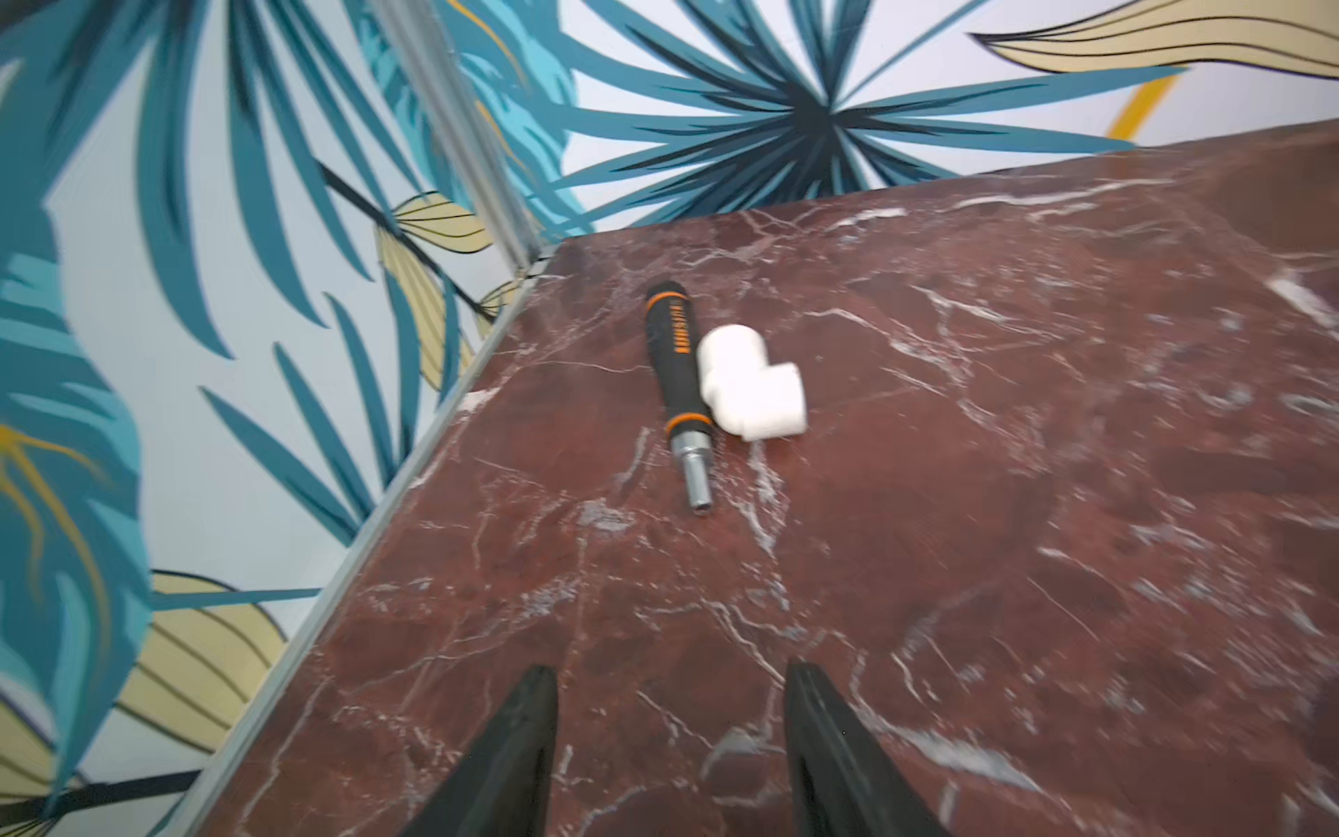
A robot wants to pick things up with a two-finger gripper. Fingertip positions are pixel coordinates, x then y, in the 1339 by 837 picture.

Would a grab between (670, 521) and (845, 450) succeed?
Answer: No

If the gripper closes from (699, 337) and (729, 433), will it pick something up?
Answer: No

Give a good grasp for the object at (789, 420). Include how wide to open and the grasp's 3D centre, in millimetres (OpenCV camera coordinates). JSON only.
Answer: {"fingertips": [[647, 412], [776, 352]], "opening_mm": 82, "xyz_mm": [26, -18, 274]}

